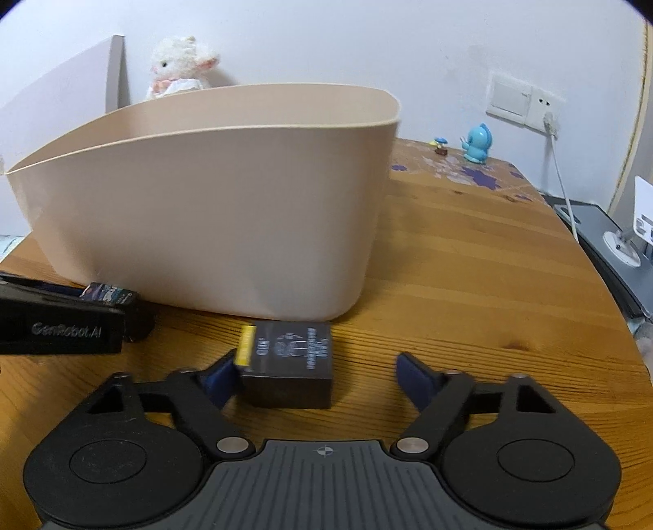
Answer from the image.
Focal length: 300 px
in the picture how much farther away the wall socket near <547, 107> is than the spot at <275, 217>
(in inches)
That's about 11 inches.
Give me the depth of the white plush lamb near <180, 67>. (in inches)
That's 15 inches.
How far into the scene is the blue figurine near <478, 145>, counting from the camera in inches?
I'd say 17 inches.
Calculate the distance from the white plush lamb near <180, 67> to the blue figurine near <478, 145>. (in inches)
Approximately 21 inches.
In this picture, how far from the camera is the tiny mushroom toy near <441, 146> in inches?
Somewhere near 18 inches.
From the camera, how far is the spot at <379, 294> in inches?
It's 8 inches away.
How much farther than the spot at <326, 216> is the spot at <453, 308> from the camera in inches?
Just about 3 inches.
What's the spatial distance between the tiny mushroom toy near <441, 146> and the wall socket near <547, 107> in inches?
Around 10 inches, point to point.
